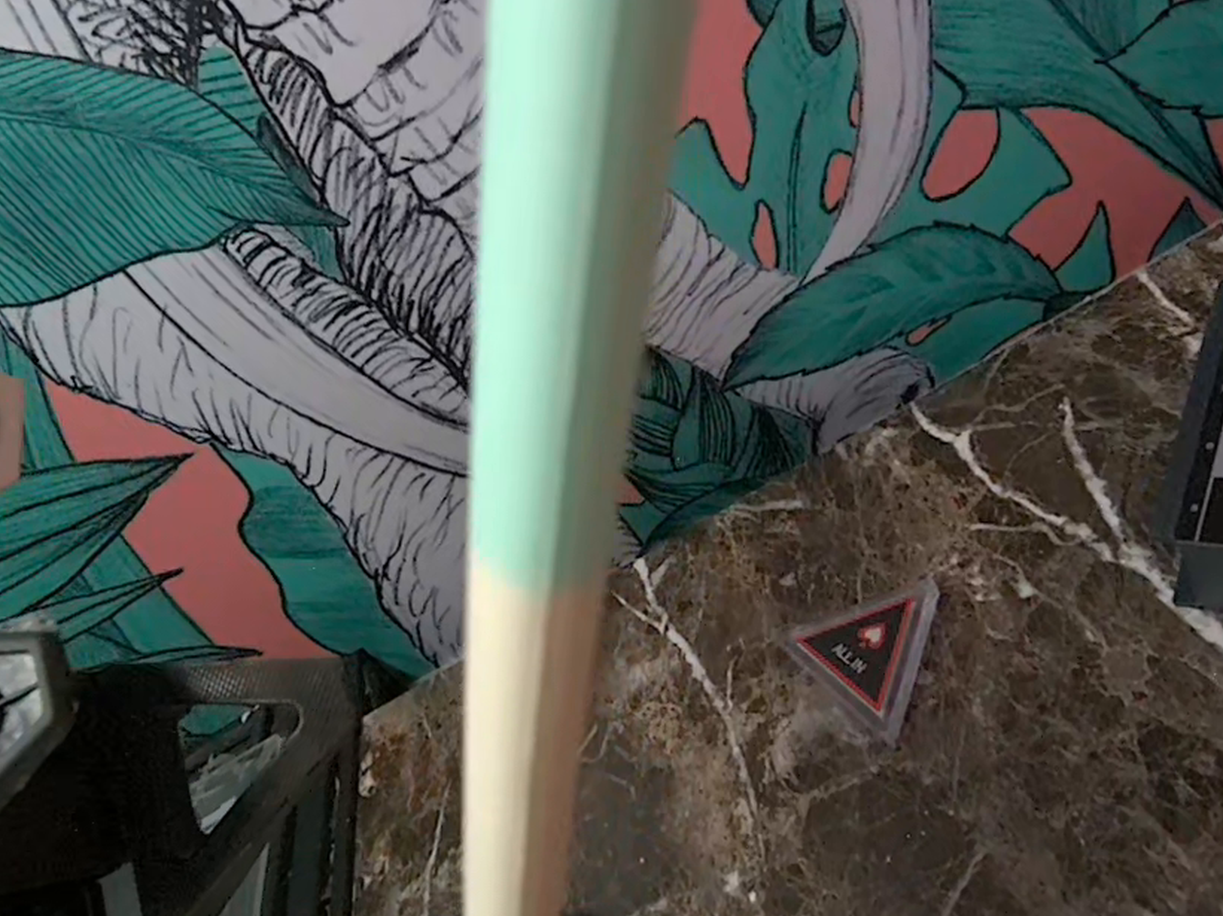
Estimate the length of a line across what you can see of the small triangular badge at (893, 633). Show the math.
Actual size: about 5.8 cm
Opposite edges: (836, 691), (936, 591)
Apparent size = sqrt((936 - 836)^2 + (691 - 591)^2) = 141 px
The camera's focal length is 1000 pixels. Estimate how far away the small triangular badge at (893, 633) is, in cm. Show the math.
Distance from the camera = focal length * actual size / apparent size = 1000 * 5.8 / 141 = 41.1 cm
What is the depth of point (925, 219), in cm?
52.2
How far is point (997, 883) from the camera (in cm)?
34.1
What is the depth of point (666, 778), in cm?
44.6
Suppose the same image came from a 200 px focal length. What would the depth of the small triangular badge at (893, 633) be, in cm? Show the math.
Distance from the camera = focal length * actual size / apparent size = 200 * 5.8 / 141 = 8.2 cm
